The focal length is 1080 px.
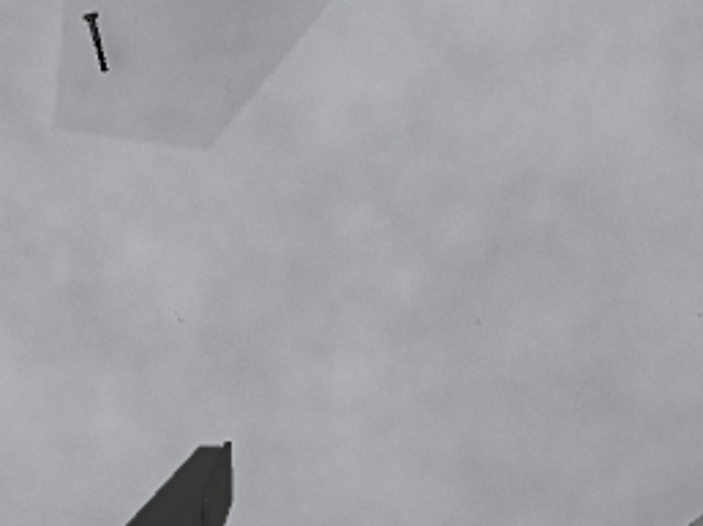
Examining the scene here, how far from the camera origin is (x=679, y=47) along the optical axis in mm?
400

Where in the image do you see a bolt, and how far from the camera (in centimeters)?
(96,39), 41.1 centimeters

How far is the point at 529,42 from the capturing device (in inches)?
15.88

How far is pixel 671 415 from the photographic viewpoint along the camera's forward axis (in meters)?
0.433

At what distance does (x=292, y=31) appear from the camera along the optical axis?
40.9 cm

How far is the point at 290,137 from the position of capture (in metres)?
0.419
